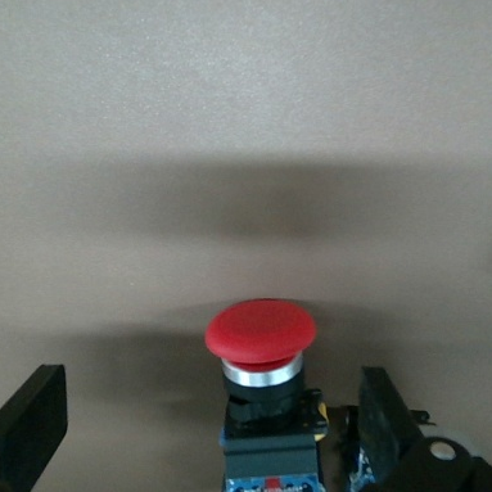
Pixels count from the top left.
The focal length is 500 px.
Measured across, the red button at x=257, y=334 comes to 3.7cm.
